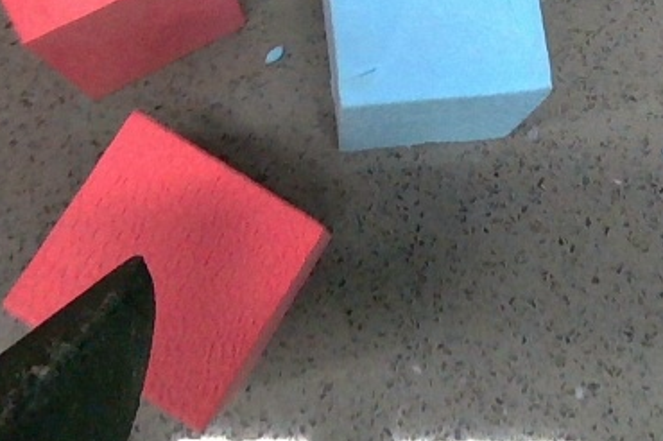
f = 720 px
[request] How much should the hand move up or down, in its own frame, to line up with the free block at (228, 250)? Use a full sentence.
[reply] In the end effector's frame, the vertical correction needed to align with the free block at (228, 250) is 0.039 m down.
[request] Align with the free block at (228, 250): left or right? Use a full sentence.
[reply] To line up with the free block at (228, 250), the gripper must shift left.
